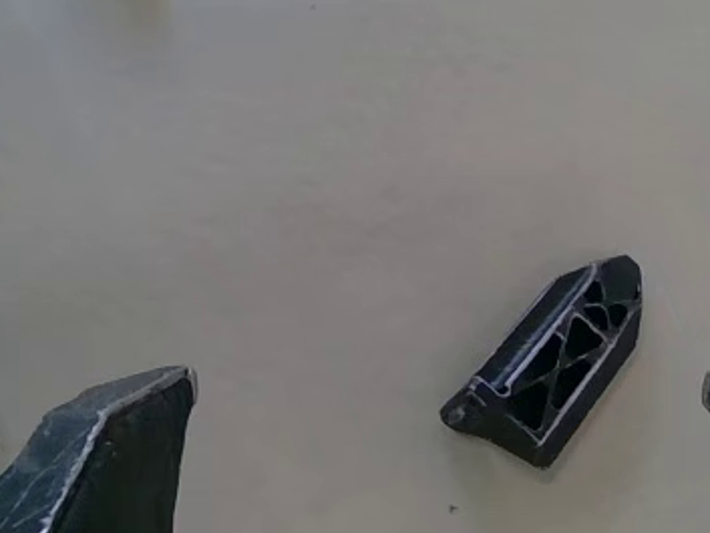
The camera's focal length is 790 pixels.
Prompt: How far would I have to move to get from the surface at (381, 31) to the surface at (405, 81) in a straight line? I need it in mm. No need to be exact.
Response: 22 mm

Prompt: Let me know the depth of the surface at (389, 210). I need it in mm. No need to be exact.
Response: 211 mm

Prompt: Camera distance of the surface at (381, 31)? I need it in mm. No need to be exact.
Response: 248 mm

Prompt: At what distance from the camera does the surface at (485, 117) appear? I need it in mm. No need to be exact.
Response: 234 mm

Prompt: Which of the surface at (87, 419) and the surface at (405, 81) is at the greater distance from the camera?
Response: the surface at (405, 81)

